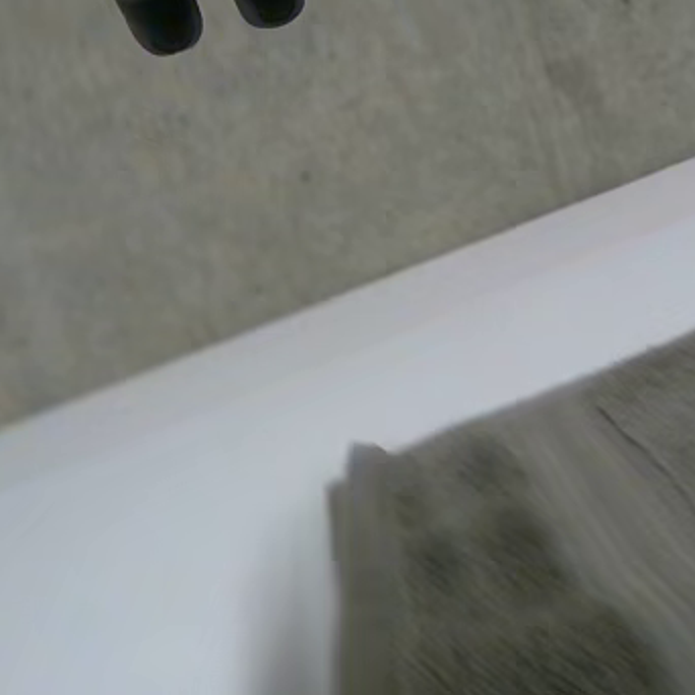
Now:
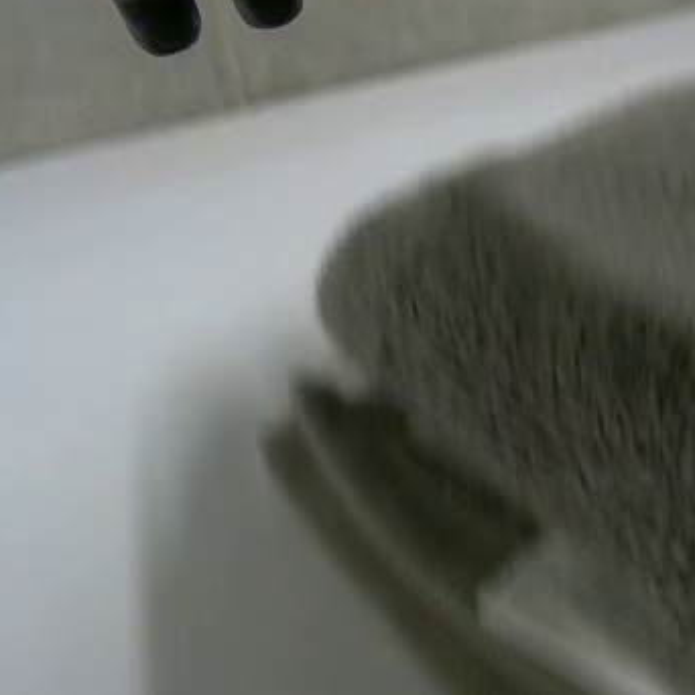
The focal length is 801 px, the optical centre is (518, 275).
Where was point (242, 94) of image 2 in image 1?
[571, 190]
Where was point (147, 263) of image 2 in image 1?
[628, 312]
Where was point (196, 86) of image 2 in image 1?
[536, 188]
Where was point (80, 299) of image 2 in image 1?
[600, 341]
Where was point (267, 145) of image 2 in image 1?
[629, 223]
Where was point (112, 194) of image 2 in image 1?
[530, 275]
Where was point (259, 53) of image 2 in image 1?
[582, 154]
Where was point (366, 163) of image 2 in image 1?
out of view
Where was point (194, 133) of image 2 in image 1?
[547, 225]
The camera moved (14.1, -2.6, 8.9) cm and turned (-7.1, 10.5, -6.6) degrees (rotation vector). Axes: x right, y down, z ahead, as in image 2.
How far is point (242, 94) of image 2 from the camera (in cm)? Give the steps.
Match in image 1: (571, 190)
Lens distortion: small
With the camera's turn undone = (571, 190) rotated by (7.1, -10.5, 6.6) degrees = (439, 86)
Shift in x = 439 - 242 = 197 px
Pixels from centre = 439 - 518 = -79 px
Depth = (focal length × move right - pixels from centre × move ahead) / shift = (801 × 14.1 - (-79) × 8.9) / 197 = (11294.1 - (-703.1)) / 197 = 11997.2 / 197 = 60.9 cm
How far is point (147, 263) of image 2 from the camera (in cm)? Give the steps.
Match in image 1: (628, 312)
Lens distortion: small
With the camera's turn undone = (628, 312) rotated by (7.1, -10.5, 6.6) degrees = (481, 217)
Shift in x = 481 - 147 = 334 px
Pixels from centre = 481 - 518 = -37 px
Depth = (focal length × move right - pixels from centre × move ahead) / shift = (801 × 14.1 - (-37) × 8.9) / 334 = (11294.1 - (-329.3)) / 334 = 11623.4 / 334 = 34.8 cm
